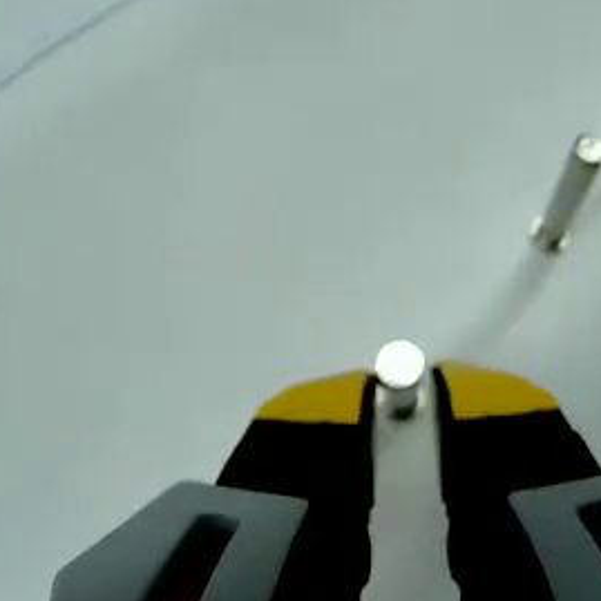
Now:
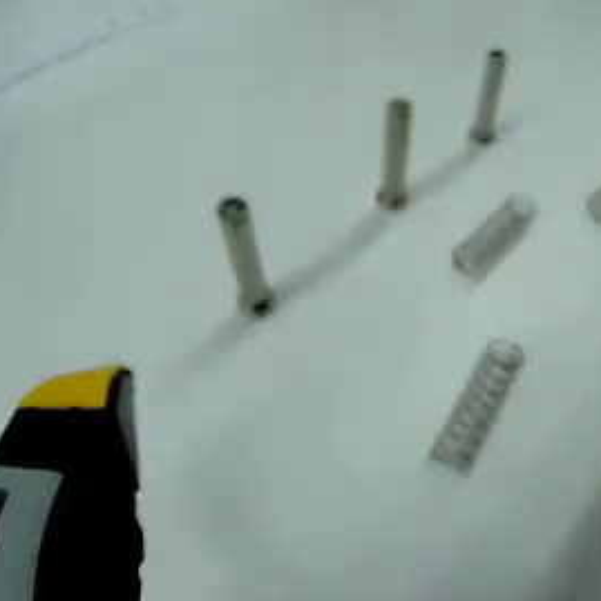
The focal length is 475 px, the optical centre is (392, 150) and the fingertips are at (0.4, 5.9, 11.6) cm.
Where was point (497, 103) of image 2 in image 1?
out of view
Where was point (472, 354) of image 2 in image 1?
out of view
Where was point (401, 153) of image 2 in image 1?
[577, 197]
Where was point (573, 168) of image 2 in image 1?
out of view
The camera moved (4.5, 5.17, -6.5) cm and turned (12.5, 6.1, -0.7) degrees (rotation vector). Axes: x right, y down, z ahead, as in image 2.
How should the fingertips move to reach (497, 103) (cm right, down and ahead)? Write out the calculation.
Same point in image 1: out of view, so can't triangulate
Depth by eye ≈ 27.2 cm
Right of the camera = (x − centre x) × depth / focal length = (497 − 392) × 27.2 / 475 = 6.0 cm
Down from the camera = (y − centre y) × depth / focal length = (103 − 150) × 27.2 / 475 = -2.7 cm
From the fingertips = (right, down, depth) − fingertips = (6.0, -2.7, 27.2) − (0.4, 5.9, 11.6) = (5.6, -8.6, 15.6) cm
Would closing now pinch that exact spot? no
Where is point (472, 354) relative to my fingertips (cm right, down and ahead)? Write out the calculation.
Same point in image 1: out of view, so can't triangulate
Depth by eye ≈ 17.6 cm
Right of the camera ≈ 3.2 cm
Down from the camera ≈ 8.2 cm
From the fingertips = (right, down, depth) − fingertips = (3.2, 8.2, 17.6) − (0.4, 5.9, 11.6) = (2.8, 2.3, 6.0) cm
Would closing now pinch that exact spot? no
